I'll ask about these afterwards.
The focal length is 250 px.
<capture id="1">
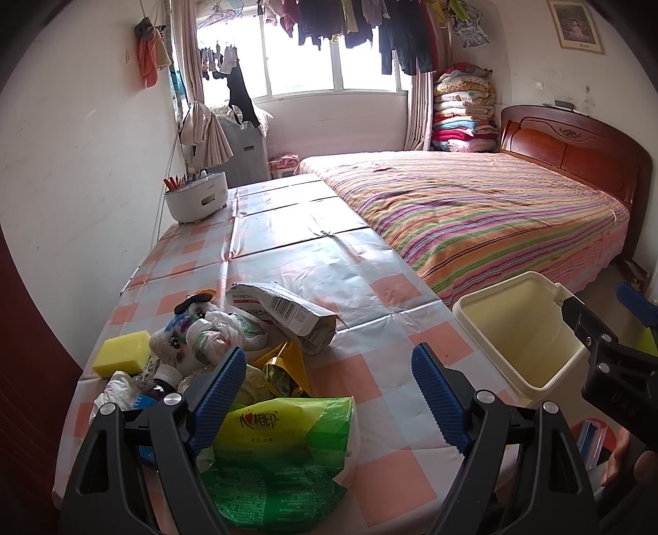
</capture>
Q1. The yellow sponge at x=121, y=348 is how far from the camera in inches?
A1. 9.4

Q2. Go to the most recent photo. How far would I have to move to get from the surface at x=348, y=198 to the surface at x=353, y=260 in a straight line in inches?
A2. 16.8

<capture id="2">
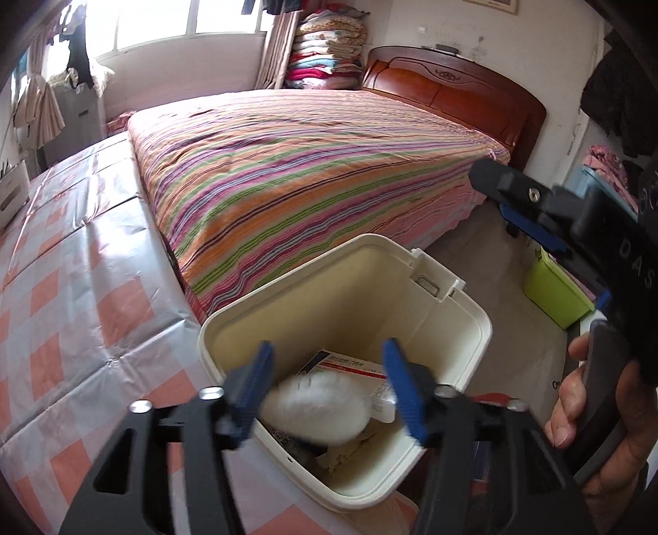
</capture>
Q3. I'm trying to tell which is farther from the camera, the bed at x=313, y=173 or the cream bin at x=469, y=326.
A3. bed

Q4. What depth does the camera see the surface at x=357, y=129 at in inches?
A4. 24.1

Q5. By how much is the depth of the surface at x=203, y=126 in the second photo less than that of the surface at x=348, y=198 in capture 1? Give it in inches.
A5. 10.3

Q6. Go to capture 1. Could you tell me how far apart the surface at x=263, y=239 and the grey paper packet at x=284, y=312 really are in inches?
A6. 13.0

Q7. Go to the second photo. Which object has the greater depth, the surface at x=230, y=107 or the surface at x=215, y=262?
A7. surface at x=230, y=107

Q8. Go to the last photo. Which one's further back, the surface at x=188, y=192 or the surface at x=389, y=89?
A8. surface at x=389, y=89

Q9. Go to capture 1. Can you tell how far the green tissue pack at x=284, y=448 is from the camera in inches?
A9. 5.7

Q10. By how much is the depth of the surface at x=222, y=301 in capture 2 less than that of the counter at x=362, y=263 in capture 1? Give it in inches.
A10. 5.6

